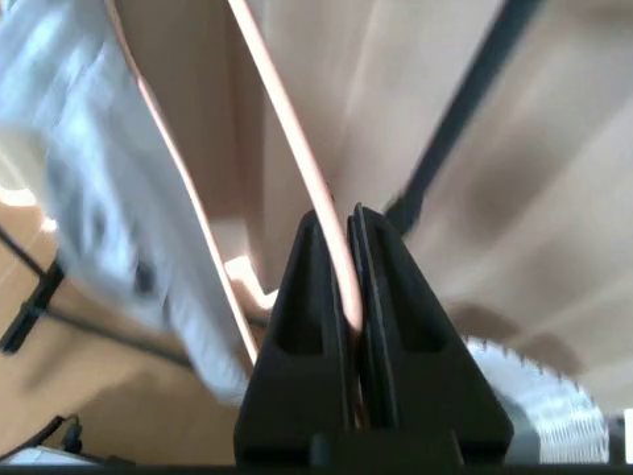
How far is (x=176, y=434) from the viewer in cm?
102.0

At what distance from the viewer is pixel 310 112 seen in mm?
623

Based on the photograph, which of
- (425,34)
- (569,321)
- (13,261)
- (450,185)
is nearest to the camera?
(425,34)

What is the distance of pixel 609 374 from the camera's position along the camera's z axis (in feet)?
3.29

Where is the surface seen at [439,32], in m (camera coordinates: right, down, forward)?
(0.134, -0.222, 0.465)

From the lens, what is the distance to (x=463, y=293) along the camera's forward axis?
36.06 inches

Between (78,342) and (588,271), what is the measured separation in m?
1.15

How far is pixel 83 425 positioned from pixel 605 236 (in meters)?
1.14

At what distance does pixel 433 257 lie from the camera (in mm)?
827

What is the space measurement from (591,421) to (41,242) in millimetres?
1388

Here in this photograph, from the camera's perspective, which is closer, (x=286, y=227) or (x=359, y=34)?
(x=359, y=34)

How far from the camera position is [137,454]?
0.99 meters

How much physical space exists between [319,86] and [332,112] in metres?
0.05

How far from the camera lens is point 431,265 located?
33.61 inches

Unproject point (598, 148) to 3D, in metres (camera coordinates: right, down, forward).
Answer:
(0.337, -0.106, 0.512)

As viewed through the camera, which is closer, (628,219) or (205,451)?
(628,219)

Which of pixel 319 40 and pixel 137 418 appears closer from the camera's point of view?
pixel 319 40

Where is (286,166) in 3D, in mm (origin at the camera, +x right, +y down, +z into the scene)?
(-49, -119, 734)

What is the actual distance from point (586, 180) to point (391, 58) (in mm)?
299

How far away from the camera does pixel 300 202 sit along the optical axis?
0.81m

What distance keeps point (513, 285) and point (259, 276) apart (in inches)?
24.29

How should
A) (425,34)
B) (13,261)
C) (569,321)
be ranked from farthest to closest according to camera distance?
(13,261), (569,321), (425,34)

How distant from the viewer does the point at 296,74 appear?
565 millimetres
